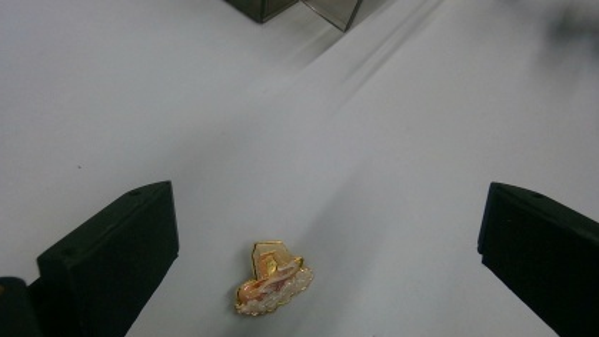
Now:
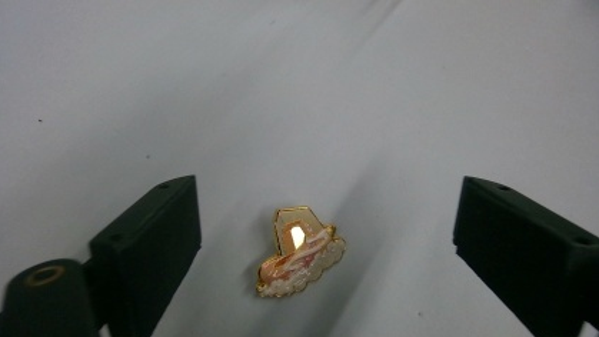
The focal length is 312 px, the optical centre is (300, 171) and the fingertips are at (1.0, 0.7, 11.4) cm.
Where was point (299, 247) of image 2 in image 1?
[272, 274]
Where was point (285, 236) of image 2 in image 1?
[260, 264]
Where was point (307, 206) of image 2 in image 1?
[280, 241]
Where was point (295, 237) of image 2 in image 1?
[268, 266]
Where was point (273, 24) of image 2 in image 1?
[266, 93]
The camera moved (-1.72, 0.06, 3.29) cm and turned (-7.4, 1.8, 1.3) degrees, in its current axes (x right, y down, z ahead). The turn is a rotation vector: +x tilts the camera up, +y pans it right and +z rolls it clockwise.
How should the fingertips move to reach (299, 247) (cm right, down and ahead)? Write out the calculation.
In image 1: (272, 274)
Lens distortion: small
With the camera's turn undone = (272, 274) rotated by (7.4, -1.8, -1.3) degrees = (265, 232)
Disparity in x = 265 − 299 = -34 px
Pixels from centre = 265 − 300 = -35 px
Depth = (focal length × move right − pixels from centre × move ahead) ÷ disparity = (312 × (-1.72) − (-35) × 3.29) ÷ (-34) = (-536.64 − (-115.15)) ÷ (-34) = -421.49 ÷ (-34) = 12.4 cm
Right of the camera = (x − centre x) × depth ÷ focal length = (299 − 300) × 12.4 ÷ 312 = 0.0 cm
Down from the camera = (y − centre y) × depth ÷ focal length = (247 − 171) × 12.4 ÷ 312 = 3.0 cm
From the fingertips = (right, down, depth) − fingertips = (0.0, 3.0, 12.4) − (1.0, 0.7, 11.4) = (-1.0, 2.3, 1.0) cm
If I closed now, would that point be between the fingertips? no
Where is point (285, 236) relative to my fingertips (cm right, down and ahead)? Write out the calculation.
In image 1: (260, 264)
Lens distortion: small
With the camera's turn undone = (260, 264) rotated by (7.4, -1.8, -1.3) degrees = (253, 223)
Disparity in x = 253 − 285 = -32 px
Pixels from centre = 253 − 300 = -47 px
Depth = (focal length × move right − pixels from centre × move ahead) ÷ disparity = (312 × (-1.72) − (-47) × 3.29) ÷ (-32) = (-536.64 − (-154.63)) ÷ (-32) = -382.01 ÷ (-32) = 11.9 cm
Right of the camera = (x − centre x) × depth ÷ focal length = (285 − 300) × 11.9 ÷ 312 = -0.6 cm
Down from the camera = (y − centre y) × depth ÷ focal length = (236 − 171) × 11.9 ÷ 312 = 2.5 cm
From the fingertips = (right, down, depth) − fingertips = (-0.6, 2.5, 11.9) − (1.0, 0.7, 11.4) = (-1.6, 1.8, 0.5) cm
If I closed now, would that point be between the fingertips? no
